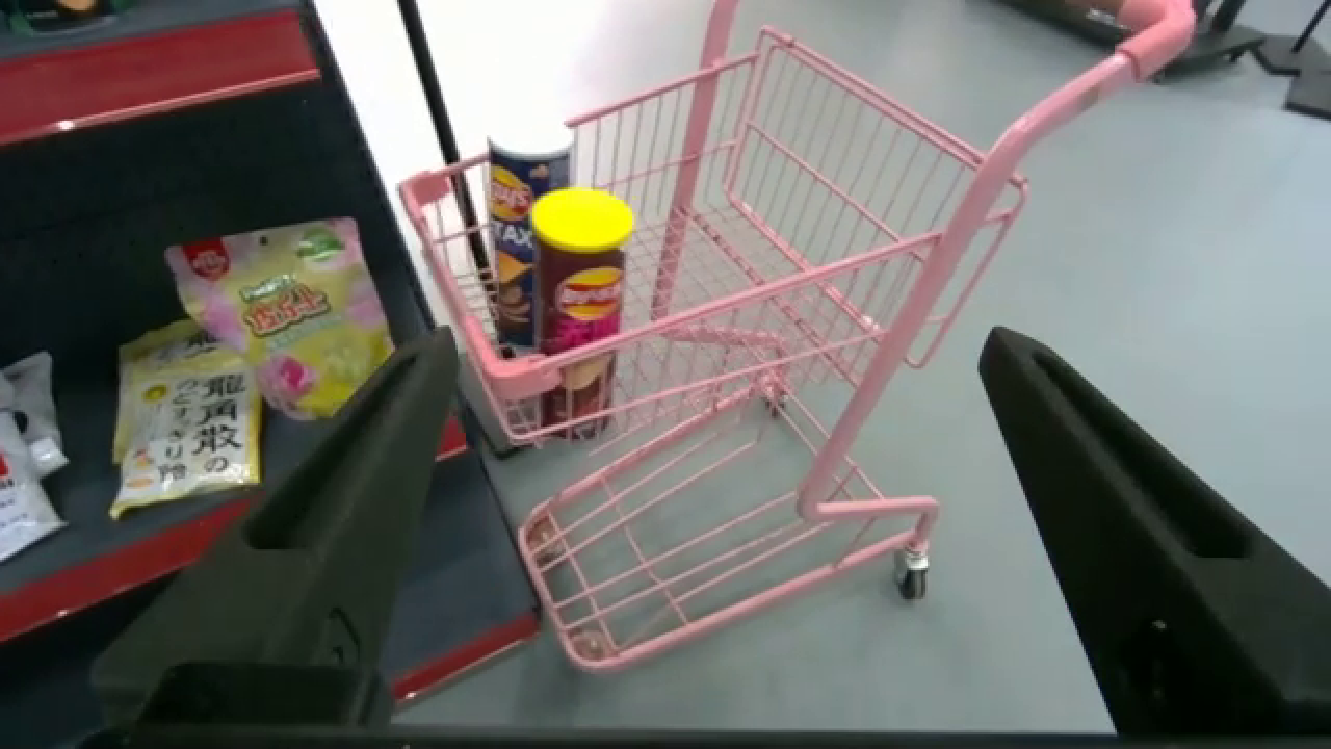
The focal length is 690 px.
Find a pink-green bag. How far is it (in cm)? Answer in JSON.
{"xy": [292, 313], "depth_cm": 67.7}
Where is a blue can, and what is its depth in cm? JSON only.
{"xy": [520, 188], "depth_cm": 55.6}
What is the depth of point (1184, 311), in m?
1.658
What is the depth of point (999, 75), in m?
2.640
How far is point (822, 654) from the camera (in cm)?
108.7
